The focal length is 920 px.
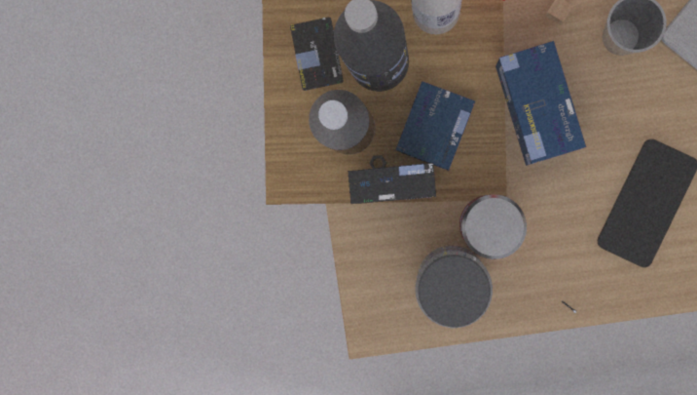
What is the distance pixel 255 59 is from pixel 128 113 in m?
0.292

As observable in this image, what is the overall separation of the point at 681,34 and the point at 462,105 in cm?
28.2

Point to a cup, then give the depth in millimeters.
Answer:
[634,25], 1131 millimeters

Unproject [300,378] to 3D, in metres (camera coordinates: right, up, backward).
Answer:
(-0.100, -0.377, -1.905)

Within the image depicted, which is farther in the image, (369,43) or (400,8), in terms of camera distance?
(400,8)

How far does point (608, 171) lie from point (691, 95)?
0.138 meters

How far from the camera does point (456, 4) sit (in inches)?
40.26

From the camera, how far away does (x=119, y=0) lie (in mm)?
1942

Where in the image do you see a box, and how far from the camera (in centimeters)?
[391, 183], 100.0 centimeters

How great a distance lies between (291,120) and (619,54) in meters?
0.416

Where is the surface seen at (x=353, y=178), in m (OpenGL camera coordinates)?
(0.006, 0.020, -1.004)

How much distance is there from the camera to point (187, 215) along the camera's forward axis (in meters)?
1.928

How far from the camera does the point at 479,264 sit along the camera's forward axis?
102.0cm

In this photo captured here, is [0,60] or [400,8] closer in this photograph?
[400,8]

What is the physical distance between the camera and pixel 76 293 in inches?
76.75

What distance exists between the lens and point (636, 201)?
3.696ft

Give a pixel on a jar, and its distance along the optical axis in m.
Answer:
(453, 287), 1.007 m

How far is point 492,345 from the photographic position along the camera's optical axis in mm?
1869

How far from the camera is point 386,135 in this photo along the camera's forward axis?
3.816 ft

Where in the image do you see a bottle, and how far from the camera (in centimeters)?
(372, 44), 93.3 centimeters

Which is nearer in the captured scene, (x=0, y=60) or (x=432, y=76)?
(x=432, y=76)
